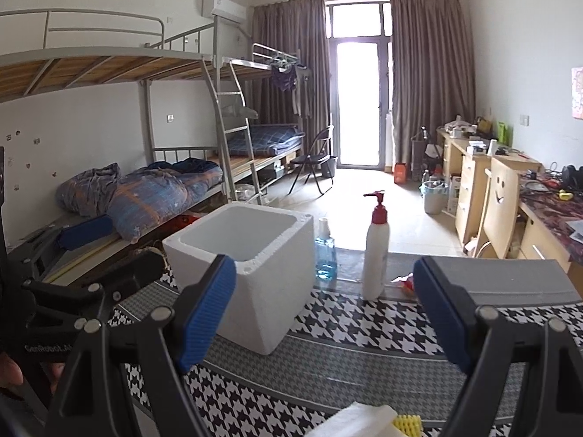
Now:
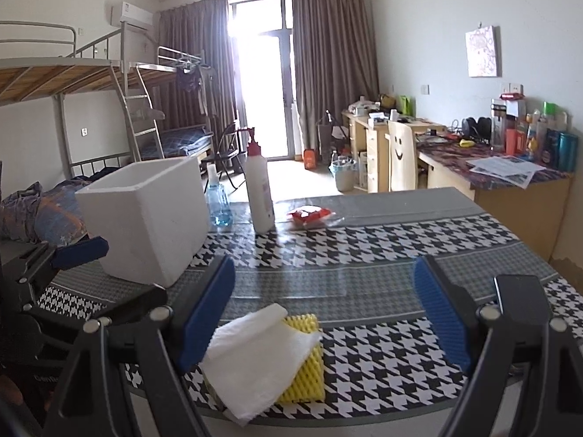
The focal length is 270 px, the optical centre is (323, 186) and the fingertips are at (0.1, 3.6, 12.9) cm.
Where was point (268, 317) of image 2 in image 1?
[380, 423]
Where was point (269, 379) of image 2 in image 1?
out of view
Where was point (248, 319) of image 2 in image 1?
[362, 423]
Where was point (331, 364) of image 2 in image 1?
out of view
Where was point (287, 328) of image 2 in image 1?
[394, 430]
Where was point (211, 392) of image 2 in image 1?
out of view
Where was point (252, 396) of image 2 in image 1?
out of view
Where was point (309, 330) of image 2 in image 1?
[414, 434]
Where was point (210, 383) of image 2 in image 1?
out of view
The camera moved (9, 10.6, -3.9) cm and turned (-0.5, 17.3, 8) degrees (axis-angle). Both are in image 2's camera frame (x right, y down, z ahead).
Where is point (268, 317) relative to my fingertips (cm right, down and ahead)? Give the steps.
Same point in image 1: (380, 423)
Lens distortion: too large to triangulate
Depth ≈ 25.0 cm
Right of the camera ≈ -5.7 cm
Down from the camera ≈ 13.5 cm
Offset = (right, down, depth) - fingertips = (-5.7, 13.5, 25.0) - (0.1, 3.6, 12.9) = (-5.8, 9.9, 12.1) cm
Is that point where the fingertips would close? no
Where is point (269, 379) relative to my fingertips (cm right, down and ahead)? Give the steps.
Same point in image 1: out of view, so can't triangulate
Depth ≈ 17.5 cm
Right of the camera ≈ -4.4 cm
Down from the camera ≈ 15.8 cm
Offset = (right, down, depth) - fingertips = (-4.4, 15.8, 17.5) - (0.1, 3.6, 12.9) = (-4.5, 12.2, 4.6) cm
Is that point where the fingertips would close? no
